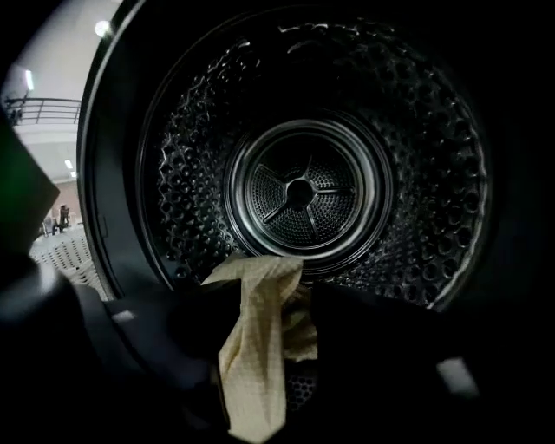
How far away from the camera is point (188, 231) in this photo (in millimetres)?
322

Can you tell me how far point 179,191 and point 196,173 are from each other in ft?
0.244

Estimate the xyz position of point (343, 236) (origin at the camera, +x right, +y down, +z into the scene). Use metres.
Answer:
(0.236, 0.065, 0.407)

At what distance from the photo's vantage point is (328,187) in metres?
0.401

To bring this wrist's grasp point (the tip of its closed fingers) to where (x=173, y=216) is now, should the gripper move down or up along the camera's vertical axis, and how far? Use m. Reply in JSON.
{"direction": "up", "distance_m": 0.055}

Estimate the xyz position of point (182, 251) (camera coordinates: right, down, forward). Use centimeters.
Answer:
(-23.2, 8.7, 29.2)

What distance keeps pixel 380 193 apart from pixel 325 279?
0.337 m

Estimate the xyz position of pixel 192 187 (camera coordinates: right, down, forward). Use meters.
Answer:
(-0.229, -0.083, 0.332)

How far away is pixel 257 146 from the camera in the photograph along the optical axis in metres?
0.416

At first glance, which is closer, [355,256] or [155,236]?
[155,236]

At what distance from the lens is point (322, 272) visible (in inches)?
16.93

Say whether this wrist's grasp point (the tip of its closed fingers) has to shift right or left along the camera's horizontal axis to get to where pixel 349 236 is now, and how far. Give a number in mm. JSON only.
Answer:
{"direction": "right", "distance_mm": 261}

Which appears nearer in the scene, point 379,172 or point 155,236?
point 155,236

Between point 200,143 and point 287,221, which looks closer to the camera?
point 200,143

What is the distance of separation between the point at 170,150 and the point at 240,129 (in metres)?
0.219

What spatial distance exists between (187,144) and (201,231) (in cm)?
24.2

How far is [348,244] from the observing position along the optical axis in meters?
0.400

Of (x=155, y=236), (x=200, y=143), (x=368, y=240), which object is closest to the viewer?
(x=155, y=236)

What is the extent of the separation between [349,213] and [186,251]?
0.493 m

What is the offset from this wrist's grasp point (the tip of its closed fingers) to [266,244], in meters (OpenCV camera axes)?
(-0.019, 0.053, 0.383)

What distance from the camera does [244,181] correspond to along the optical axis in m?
0.465

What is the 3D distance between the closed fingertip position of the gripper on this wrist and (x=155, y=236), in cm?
28.3

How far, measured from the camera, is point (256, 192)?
474 millimetres

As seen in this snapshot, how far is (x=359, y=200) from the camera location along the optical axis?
14.67 inches

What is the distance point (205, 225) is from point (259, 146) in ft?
1.026

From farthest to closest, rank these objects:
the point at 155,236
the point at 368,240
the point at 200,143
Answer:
the point at 368,240, the point at 200,143, the point at 155,236

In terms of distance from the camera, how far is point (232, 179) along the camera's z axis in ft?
1.496
